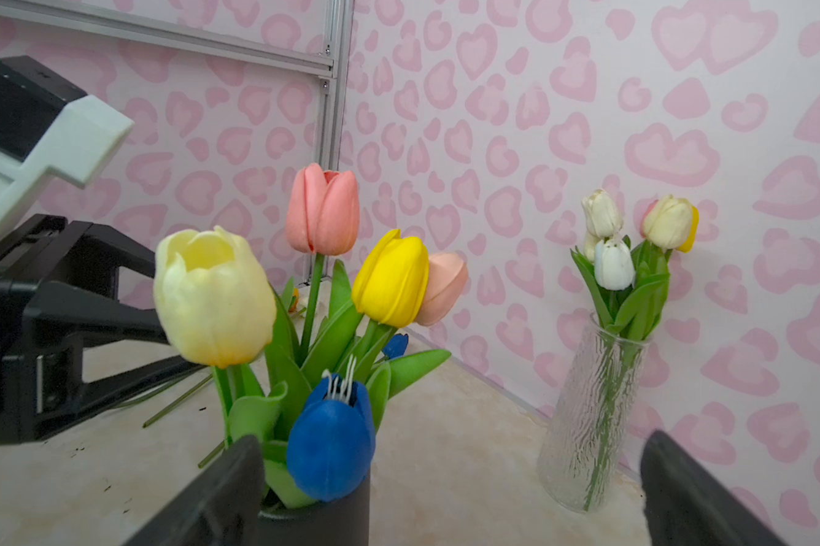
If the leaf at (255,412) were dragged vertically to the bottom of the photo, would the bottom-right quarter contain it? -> no
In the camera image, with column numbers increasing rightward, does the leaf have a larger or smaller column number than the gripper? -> smaller
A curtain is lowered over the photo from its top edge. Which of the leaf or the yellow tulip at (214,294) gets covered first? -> the yellow tulip
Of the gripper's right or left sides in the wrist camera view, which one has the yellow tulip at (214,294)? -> left
